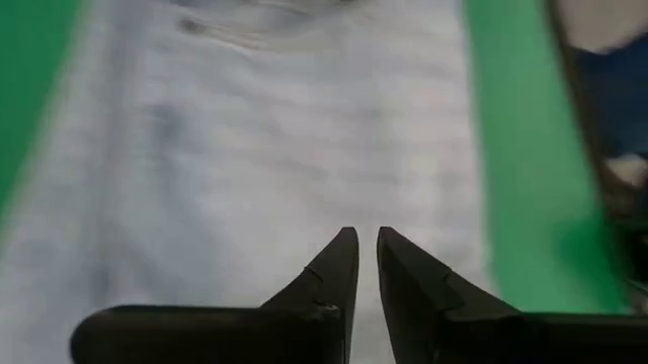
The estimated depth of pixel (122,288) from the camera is 209 mm.
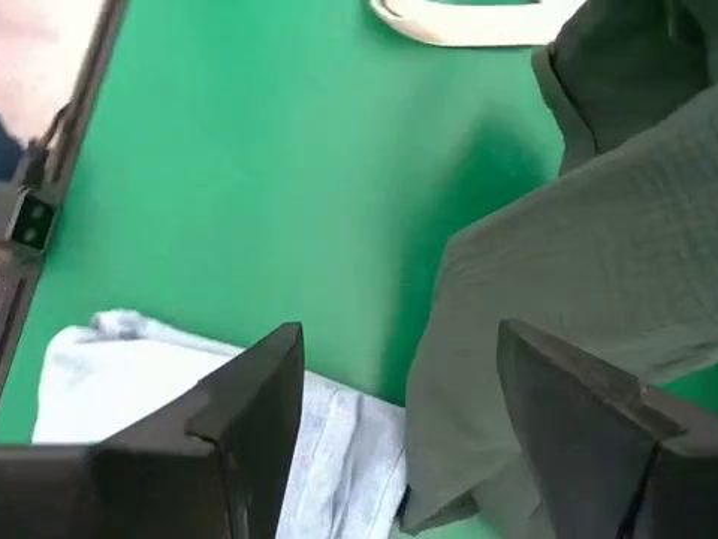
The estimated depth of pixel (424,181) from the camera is 443 mm.
